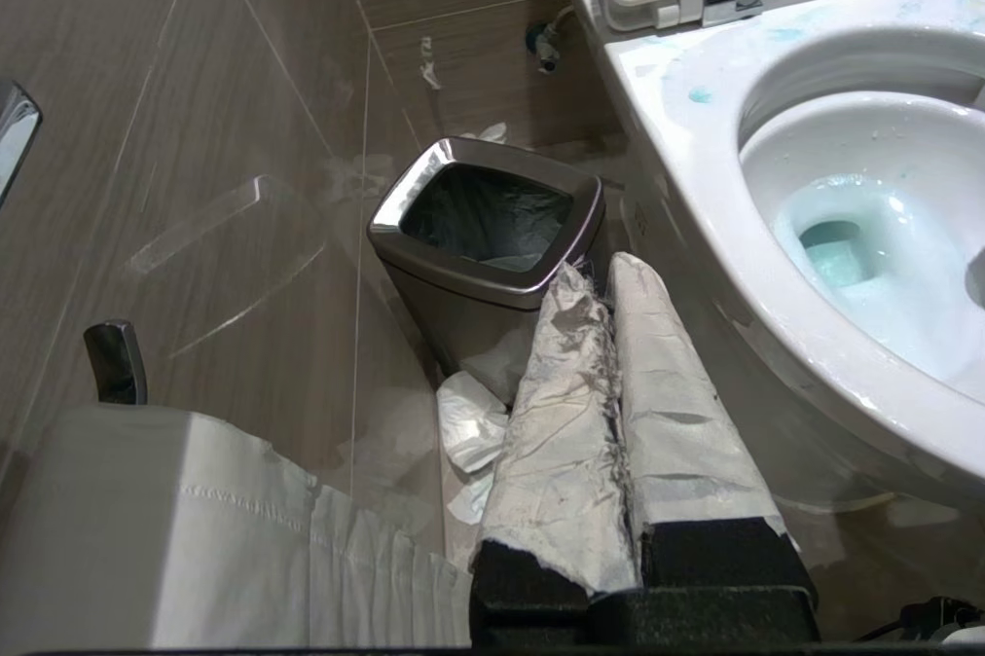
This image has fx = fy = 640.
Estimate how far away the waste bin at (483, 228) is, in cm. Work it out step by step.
Real span ~ 23.7 cm
Edges: (426, 339), (525, 151)
Span in the image = sqrt((525 - 426)**2 + (339 - 151)**2) = 212 px
Distance from the camera = focal length * real span / span in the image = 640 * 23.7 / 212 = 71.5 cm
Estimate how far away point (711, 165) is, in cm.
48.7
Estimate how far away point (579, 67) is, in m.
1.002
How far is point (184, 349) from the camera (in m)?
0.320
